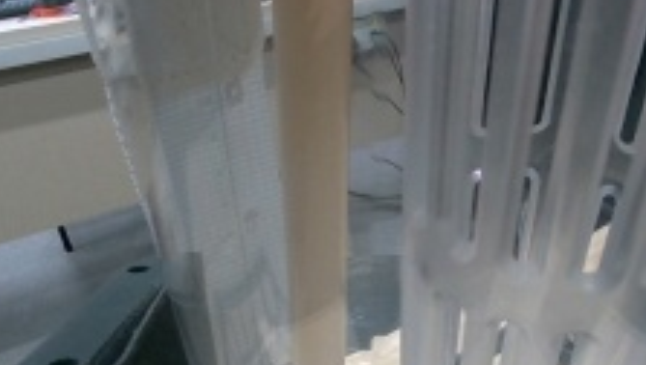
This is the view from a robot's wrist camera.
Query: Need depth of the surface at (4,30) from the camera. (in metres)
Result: 1.304 m.
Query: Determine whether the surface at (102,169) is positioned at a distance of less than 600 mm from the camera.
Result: no
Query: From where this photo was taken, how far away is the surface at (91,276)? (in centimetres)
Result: I'd say 189.5 cm.
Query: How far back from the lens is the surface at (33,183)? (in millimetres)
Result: Somewhere near 1394 mm.
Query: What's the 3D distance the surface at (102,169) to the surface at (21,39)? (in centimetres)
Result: Roughly 30.5 cm in a straight line.
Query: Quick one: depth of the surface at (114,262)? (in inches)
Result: About 77.3 in from the camera.
